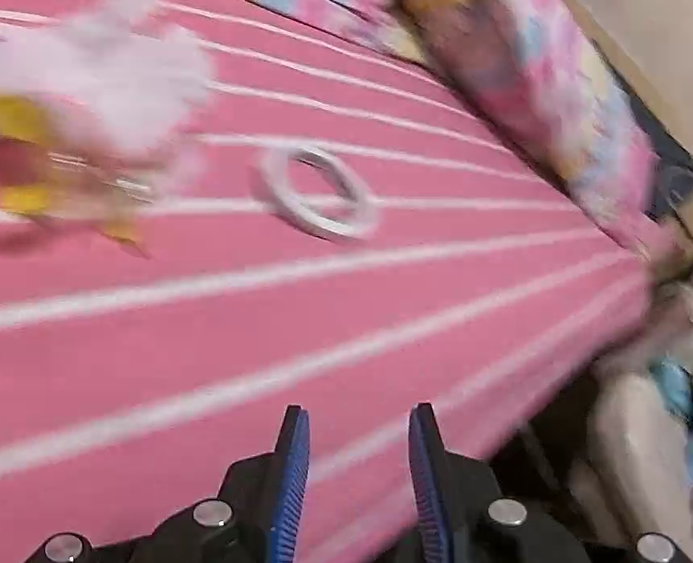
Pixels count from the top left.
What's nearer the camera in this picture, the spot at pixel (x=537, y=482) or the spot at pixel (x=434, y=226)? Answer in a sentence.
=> The nearer one is the spot at pixel (x=434, y=226).
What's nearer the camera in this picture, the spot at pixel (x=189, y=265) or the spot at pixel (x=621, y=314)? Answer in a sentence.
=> The nearer one is the spot at pixel (x=189, y=265).
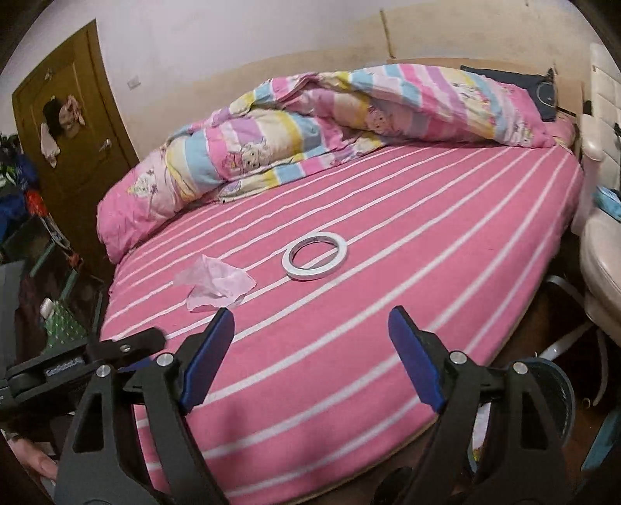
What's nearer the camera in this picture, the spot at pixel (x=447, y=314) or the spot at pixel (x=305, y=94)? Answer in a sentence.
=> The nearer one is the spot at pixel (x=447, y=314).
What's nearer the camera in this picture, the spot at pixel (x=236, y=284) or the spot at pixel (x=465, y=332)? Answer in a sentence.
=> The nearer one is the spot at pixel (x=465, y=332).
